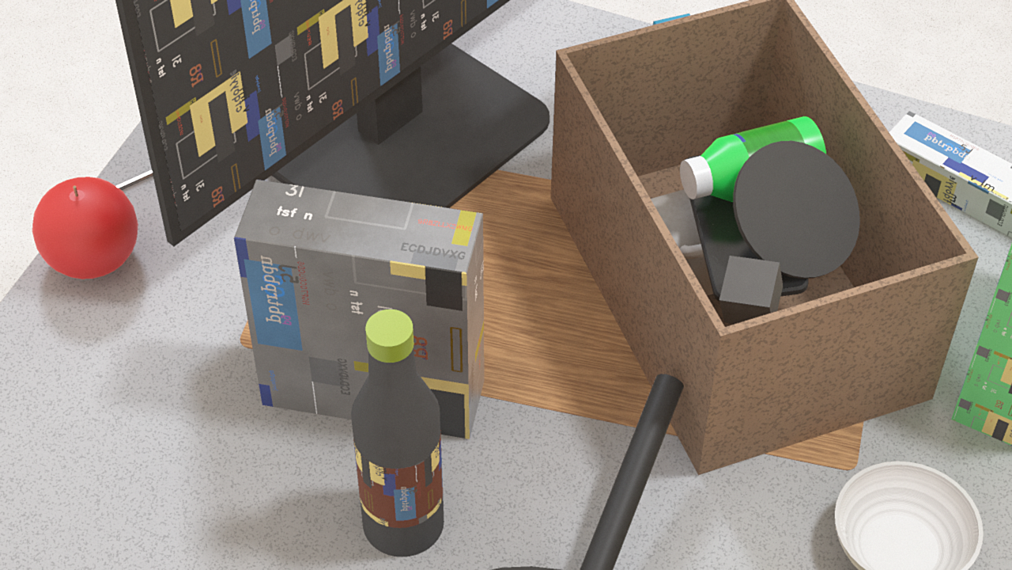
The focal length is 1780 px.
Looking at this photo, what's the depth of the box at pixel 351,276?
Answer:
I'd say 4.0 feet.
please estimate depth for the monitor at pixel 303,83
Answer:
It's about 4.6 feet away.
For the surface at 228,245 and the bottle at pixel 397,443, how much farther from the camera is the first?
Answer:
Depth difference is 1.0 feet.
